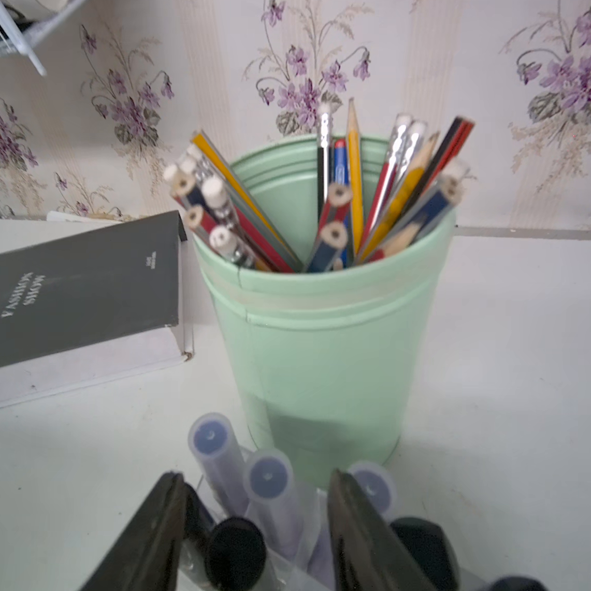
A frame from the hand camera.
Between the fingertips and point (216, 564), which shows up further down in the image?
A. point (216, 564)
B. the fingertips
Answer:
A. point (216, 564)
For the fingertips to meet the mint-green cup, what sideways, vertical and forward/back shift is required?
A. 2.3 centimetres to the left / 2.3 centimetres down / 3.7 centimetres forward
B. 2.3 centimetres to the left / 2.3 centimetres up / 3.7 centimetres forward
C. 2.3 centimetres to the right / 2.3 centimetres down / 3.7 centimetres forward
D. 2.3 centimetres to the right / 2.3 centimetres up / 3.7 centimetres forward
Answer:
D. 2.3 centimetres to the right / 2.3 centimetres up / 3.7 centimetres forward
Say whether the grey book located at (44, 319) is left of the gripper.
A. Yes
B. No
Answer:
A. Yes
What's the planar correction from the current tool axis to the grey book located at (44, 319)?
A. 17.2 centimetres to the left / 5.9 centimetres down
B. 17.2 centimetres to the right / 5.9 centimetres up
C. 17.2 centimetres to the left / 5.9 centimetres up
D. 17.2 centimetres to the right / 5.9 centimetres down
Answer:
A. 17.2 centimetres to the left / 5.9 centimetres down
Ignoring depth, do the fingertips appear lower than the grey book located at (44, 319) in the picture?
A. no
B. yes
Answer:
B. yes
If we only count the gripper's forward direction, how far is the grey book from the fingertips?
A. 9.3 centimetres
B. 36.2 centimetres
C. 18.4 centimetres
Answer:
C. 18.4 centimetres
